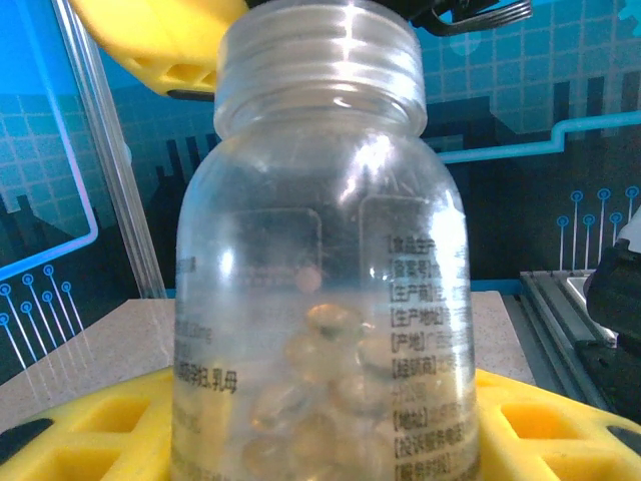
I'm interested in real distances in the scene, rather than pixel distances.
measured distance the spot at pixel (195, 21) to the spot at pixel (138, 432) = 4.1 inches.
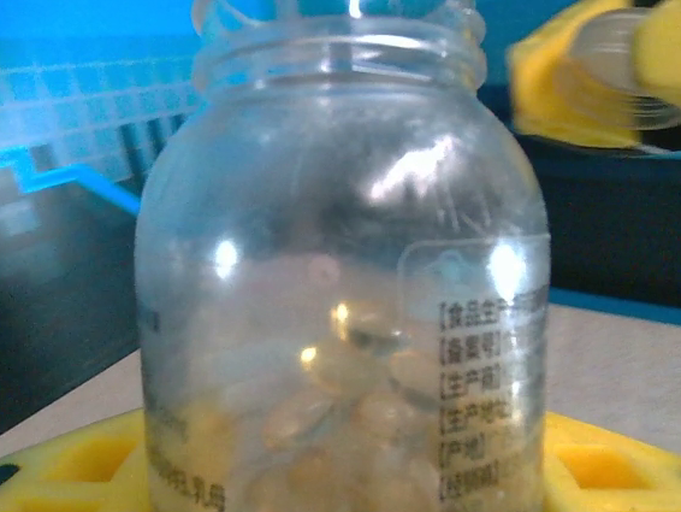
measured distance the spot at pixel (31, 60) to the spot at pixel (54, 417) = 15.6 inches.
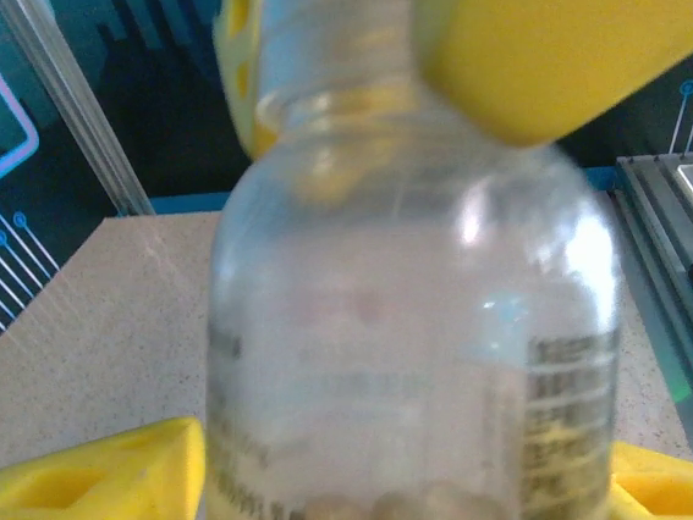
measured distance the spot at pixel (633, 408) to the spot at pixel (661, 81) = 15.6 inches.
